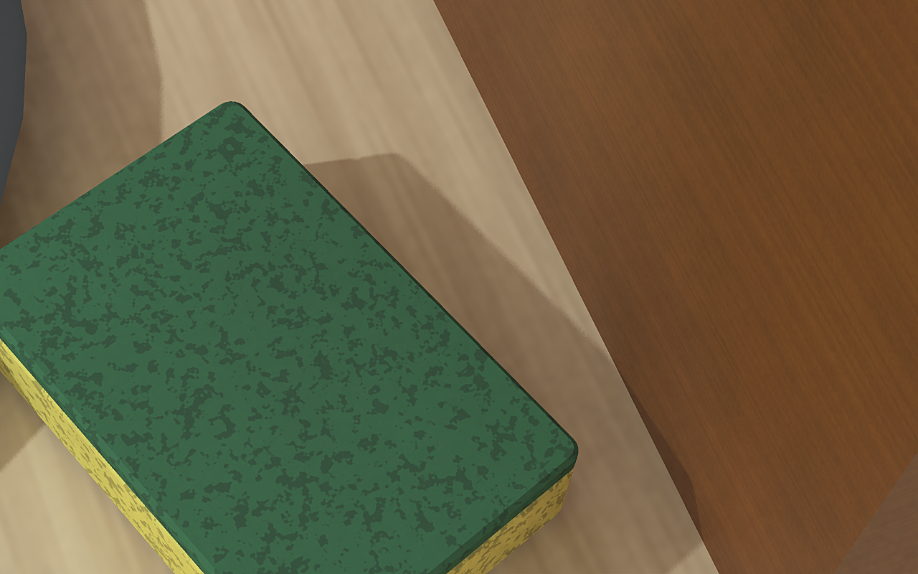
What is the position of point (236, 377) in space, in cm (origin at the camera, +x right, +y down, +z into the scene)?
(-4.1, 1.7, 34.3)

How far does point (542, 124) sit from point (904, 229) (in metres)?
0.139

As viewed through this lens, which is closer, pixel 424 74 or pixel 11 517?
pixel 11 517

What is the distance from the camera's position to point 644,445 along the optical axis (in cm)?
37.4

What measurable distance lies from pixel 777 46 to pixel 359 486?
116 millimetres

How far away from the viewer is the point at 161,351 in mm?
345

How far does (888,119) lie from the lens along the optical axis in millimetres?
245

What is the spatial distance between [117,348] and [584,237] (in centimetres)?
9.7

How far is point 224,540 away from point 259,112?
116 mm

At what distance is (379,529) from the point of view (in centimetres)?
33.1

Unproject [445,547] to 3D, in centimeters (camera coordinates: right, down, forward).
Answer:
(-0.2, 4.7, 33.0)

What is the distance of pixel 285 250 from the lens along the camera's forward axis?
14.08 inches

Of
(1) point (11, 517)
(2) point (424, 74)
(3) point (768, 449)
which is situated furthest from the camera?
(2) point (424, 74)

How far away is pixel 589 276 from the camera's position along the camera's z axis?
381 mm

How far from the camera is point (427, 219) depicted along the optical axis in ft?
1.301

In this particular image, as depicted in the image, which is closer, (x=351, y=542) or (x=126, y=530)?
(x=351, y=542)

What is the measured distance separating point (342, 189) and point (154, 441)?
85 millimetres

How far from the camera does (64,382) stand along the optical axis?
0.340m

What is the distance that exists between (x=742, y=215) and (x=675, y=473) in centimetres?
8.5

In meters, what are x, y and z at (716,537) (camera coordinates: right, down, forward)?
(0.050, 0.048, 0.356)

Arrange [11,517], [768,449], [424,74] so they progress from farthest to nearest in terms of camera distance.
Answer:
[424,74], [11,517], [768,449]

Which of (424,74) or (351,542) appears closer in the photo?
(351,542)

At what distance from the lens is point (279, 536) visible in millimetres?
329
